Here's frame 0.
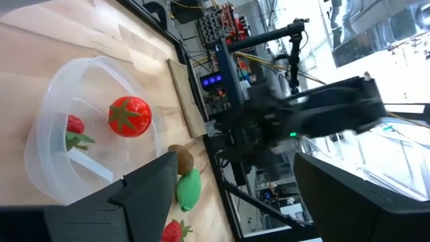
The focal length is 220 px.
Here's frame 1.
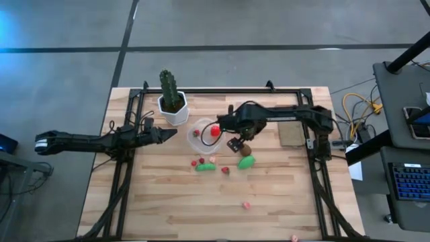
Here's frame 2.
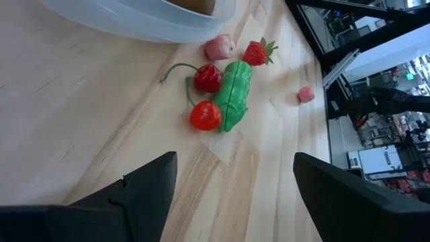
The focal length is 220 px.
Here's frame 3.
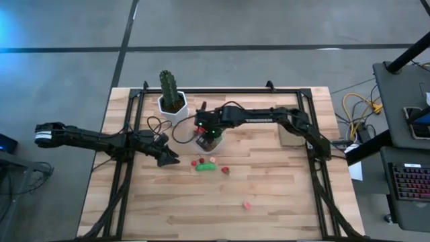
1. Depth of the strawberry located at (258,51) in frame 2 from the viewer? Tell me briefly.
About 0.9 ft from the camera.
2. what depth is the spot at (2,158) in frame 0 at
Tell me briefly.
It's 0.5 ft away.
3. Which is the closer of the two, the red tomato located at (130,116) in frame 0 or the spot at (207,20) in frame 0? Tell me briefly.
I'd say the red tomato located at (130,116) in frame 0.
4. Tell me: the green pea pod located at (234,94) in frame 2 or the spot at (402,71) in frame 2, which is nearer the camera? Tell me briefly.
The green pea pod located at (234,94) in frame 2 is nearer.
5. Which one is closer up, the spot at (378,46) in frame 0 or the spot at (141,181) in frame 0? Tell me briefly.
Looks like the spot at (141,181) in frame 0.
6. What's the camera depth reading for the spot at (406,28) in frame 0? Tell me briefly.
Its depth is about 8.4 ft.
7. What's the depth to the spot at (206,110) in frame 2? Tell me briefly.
Maybe 0.6 ft.
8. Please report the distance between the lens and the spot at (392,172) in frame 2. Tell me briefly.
Estimated at 8.3 ft.
